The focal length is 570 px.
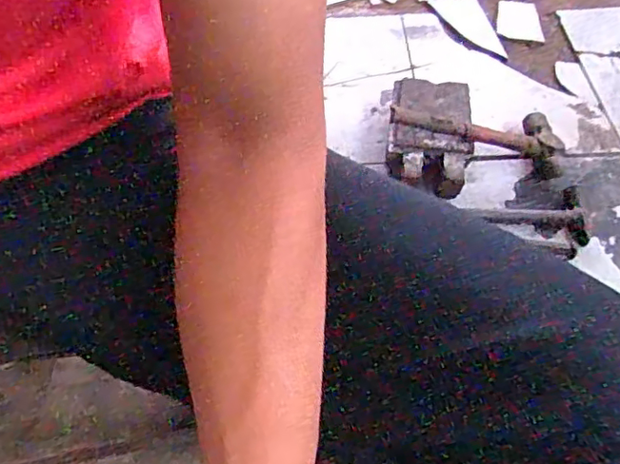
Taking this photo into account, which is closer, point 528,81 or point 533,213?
point 533,213

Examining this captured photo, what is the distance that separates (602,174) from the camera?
849 mm

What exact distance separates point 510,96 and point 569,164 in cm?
19.3

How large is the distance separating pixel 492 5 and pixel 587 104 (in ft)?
1.035

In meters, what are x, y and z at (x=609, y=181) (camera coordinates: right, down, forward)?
(0.442, -0.075, 0.839)

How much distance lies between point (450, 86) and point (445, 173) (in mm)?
158

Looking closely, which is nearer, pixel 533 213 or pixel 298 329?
pixel 298 329

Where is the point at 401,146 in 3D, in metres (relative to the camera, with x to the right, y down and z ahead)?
(0.138, -0.128, 0.855)

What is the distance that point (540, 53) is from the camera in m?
1.052

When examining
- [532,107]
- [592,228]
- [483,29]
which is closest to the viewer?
[592,228]

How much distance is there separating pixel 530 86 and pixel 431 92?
228mm

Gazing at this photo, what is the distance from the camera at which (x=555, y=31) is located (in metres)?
1.061

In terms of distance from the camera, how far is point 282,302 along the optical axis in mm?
250

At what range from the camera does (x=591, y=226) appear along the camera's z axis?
2.645 ft

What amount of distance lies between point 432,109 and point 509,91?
22.8 centimetres

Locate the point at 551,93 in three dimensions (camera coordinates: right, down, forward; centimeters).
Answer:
(41.8, -23.9, 98.1)

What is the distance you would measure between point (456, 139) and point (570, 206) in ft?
0.636

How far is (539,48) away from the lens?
106.1cm

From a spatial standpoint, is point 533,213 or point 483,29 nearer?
point 533,213

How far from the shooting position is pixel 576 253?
78.5 centimetres

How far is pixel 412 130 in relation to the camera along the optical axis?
2.790 ft

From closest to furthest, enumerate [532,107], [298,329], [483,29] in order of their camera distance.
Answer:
[298,329], [532,107], [483,29]

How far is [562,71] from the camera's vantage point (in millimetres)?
1014
